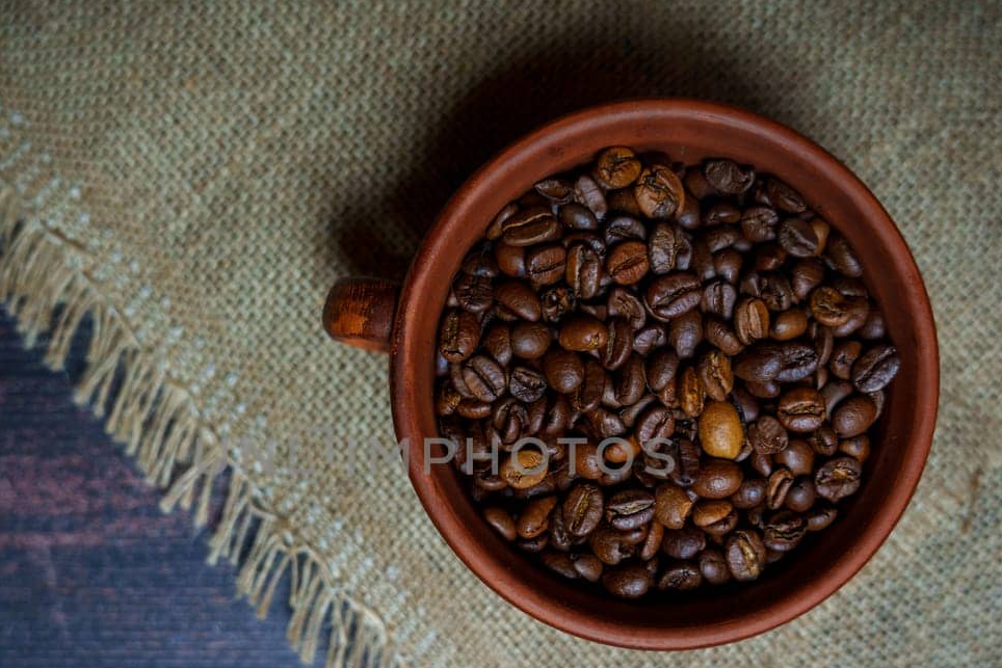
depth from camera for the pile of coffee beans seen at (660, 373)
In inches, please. 11.5 in
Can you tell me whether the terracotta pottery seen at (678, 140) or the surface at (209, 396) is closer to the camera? the terracotta pottery seen at (678, 140)
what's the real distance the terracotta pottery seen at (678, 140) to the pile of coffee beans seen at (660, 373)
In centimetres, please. 5.0 cm
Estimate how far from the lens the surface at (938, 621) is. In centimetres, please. 34.9 cm
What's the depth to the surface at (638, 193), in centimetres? 29.4 cm
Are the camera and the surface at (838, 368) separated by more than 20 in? no
